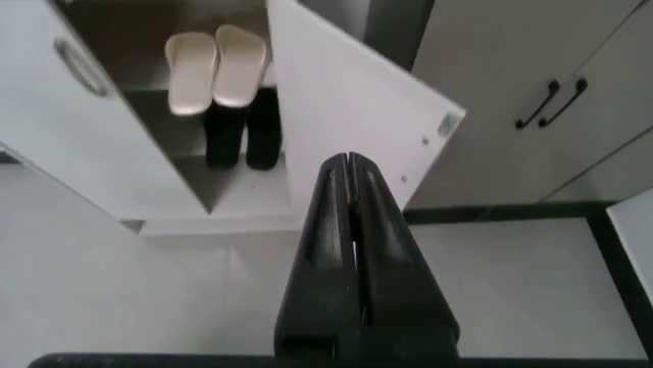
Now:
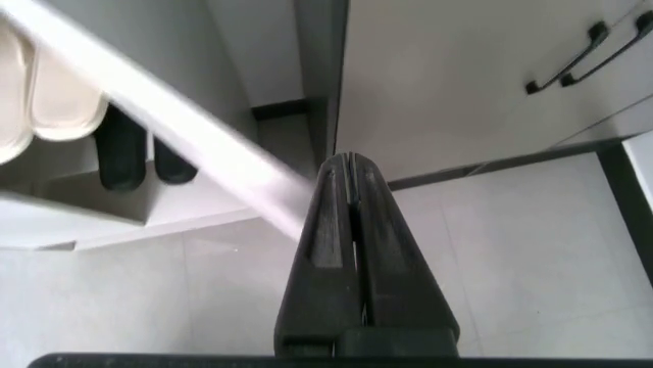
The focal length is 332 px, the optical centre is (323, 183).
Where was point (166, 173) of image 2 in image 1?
[254, 161]
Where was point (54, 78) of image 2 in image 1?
[233, 73]
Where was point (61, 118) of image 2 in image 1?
[233, 94]
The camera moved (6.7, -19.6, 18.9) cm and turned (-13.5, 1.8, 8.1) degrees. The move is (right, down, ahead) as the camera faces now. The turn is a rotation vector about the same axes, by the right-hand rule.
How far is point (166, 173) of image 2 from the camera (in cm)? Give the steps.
Match in image 1: (254, 161)
Lens distortion: small
Corrected for the turn = (254, 161) rotated by (13.5, -1.8, -8.1) degrees = (232, 91)
Shift in y = 91 - 173 = -82 px
Pixels from centre = 91 - 183 = -92 px
Depth = (focal length * move down - pixels from centre * move ahead) / shift = (332 * (-19.6) - (-92) * 18.9) / (-82) = (-6507.2 - (-1738.8)) / (-82) = -4768.4 / (-82) = 58.2 cm
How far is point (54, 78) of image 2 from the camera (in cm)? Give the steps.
Match in image 1: (233, 73)
Lens distortion: small
Corrected for the turn = (233, 73) rotated by (13.5, -1.8, -8.1) degrees = (188, -7)
Shift in x = 188 - 54 = 134 px
Pixels from centre = 188 - 323 = -135 px
Depth = (focal length * move right - pixels from centre * move ahead) / shift = (332 * 6.7 - (-135) * 18.9) / 134 = (2224.4 - (-2551.5)) / 134 = 4775.9 / 134 = 35.6 cm
